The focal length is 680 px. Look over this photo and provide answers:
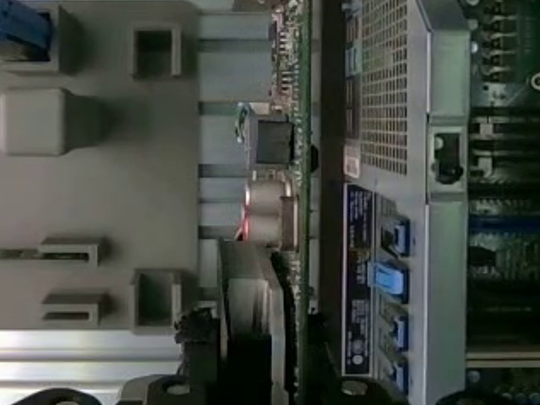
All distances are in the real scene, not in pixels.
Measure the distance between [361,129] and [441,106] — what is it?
4.49 inches

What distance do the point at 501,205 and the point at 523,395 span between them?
0.388 feet

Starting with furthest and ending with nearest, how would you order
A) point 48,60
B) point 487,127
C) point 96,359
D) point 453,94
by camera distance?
1. point 96,359
2. point 487,127
3. point 48,60
4. point 453,94

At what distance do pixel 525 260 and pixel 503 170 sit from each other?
59 mm

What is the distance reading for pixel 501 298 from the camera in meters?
0.44

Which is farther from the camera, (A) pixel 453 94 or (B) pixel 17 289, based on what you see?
(B) pixel 17 289

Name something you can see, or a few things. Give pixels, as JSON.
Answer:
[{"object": "gpu", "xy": [289, 156]}]

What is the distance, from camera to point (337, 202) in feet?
1.39

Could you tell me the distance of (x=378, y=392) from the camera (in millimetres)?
120

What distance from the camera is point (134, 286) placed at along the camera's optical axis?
0.39 metres

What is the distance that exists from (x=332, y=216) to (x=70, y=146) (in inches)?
7.20

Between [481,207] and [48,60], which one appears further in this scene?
[481,207]

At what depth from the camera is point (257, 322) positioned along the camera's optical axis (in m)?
0.13

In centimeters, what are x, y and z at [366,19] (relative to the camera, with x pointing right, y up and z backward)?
(5.1, 9.8, -35.9)

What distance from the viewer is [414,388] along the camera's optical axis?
290 mm

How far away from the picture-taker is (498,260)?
43.4cm

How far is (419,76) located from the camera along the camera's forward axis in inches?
10.72

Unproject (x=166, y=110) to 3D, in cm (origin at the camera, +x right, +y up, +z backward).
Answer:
(-6.5, 5.8, -41.6)
